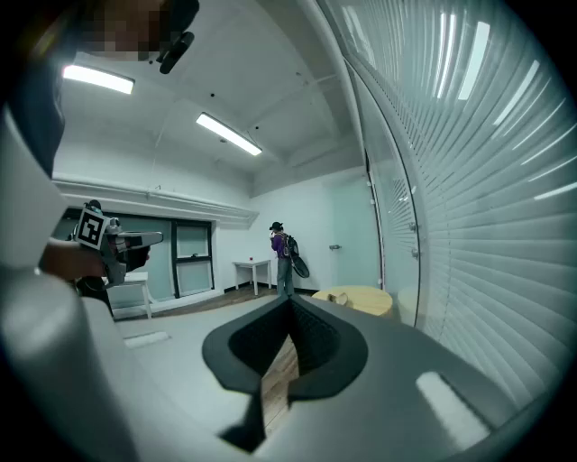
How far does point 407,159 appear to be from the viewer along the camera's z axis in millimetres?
404

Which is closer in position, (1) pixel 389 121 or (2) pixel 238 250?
(1) pixel 389 121

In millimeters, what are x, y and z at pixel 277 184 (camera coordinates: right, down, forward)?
(-321, -1087, 3251)

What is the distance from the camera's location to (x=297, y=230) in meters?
2.90

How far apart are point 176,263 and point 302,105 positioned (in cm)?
375.8

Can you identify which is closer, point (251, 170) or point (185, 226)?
point (185, 226)

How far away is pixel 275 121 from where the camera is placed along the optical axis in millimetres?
2070

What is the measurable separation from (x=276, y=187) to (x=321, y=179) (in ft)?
3.81

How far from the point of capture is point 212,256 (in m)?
2.95

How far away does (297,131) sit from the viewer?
93.08 inches

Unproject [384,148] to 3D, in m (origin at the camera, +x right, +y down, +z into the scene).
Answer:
(0.598, -0.510, 0.689)

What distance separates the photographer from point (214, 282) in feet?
9.60

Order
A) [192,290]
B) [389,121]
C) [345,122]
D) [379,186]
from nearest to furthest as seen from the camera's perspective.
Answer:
[389,121], [379,186], [345,122], [192,290]

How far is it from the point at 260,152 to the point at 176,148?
1831mm

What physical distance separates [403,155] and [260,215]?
327.6 centimetres

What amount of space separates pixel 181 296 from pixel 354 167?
4368 millimetres

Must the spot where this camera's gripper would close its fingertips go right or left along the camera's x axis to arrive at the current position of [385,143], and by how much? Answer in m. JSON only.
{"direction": "right", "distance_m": 0.576}

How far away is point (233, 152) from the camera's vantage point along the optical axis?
2701 mm

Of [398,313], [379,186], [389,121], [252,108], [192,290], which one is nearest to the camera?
[389,121]

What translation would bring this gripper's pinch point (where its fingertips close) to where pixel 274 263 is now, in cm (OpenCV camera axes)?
(-37.2, 79.7, 309.6)

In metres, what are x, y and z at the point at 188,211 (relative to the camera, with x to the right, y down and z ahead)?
(-1.986, -0.334, 2.299)

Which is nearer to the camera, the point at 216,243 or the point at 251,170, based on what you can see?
the point at 216,243

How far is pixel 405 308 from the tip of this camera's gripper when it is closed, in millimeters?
886

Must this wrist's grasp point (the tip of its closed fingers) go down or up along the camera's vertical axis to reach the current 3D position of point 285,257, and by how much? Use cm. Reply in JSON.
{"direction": "down", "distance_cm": 48.9}

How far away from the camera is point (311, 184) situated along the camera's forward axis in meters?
2.73

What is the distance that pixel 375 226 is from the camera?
2.08 m

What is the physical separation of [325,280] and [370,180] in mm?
2052
